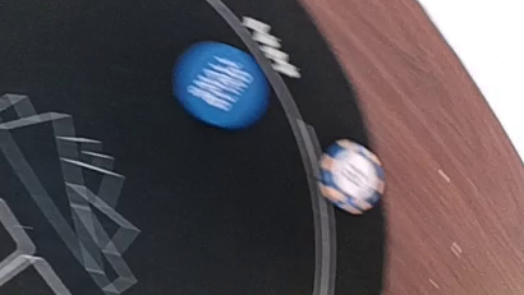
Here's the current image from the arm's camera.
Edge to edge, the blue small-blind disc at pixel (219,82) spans 57 mm.
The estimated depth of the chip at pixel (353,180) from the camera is 262 mm.
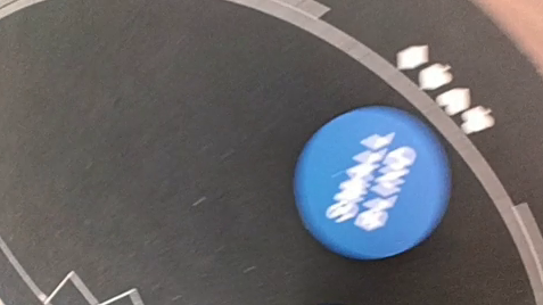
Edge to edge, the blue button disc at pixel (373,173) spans 52 mm.
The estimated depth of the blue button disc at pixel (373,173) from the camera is 124 mm.
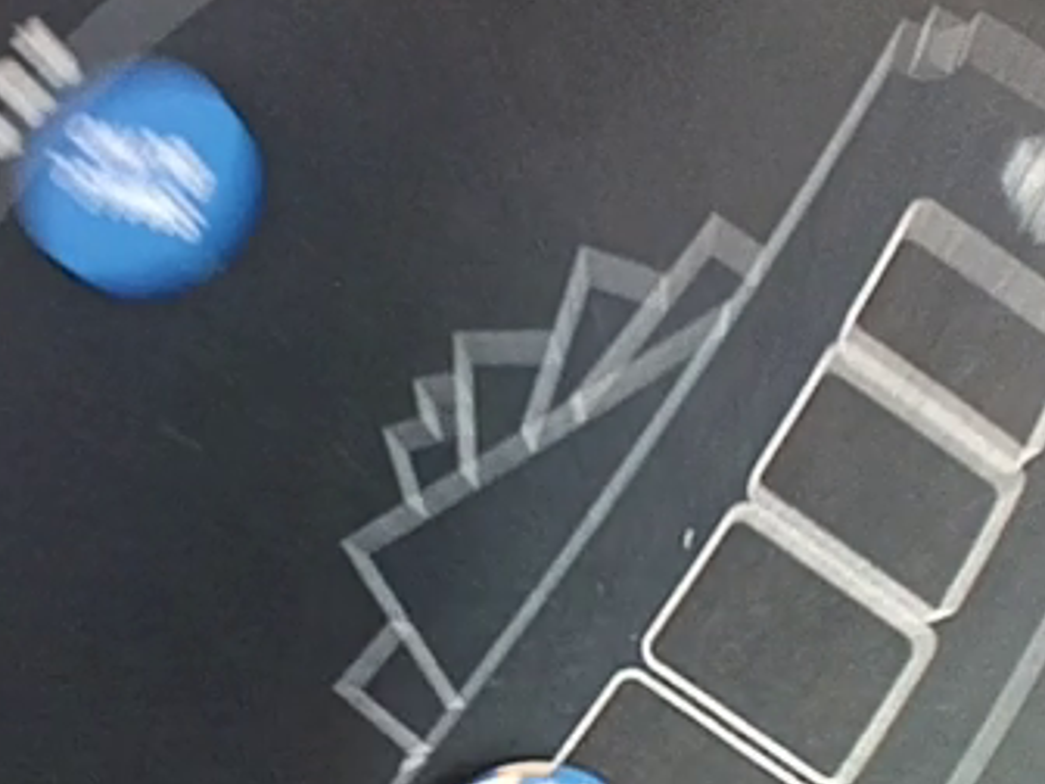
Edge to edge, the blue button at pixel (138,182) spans 50 mm.
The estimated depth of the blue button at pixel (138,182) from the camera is 217 mm.
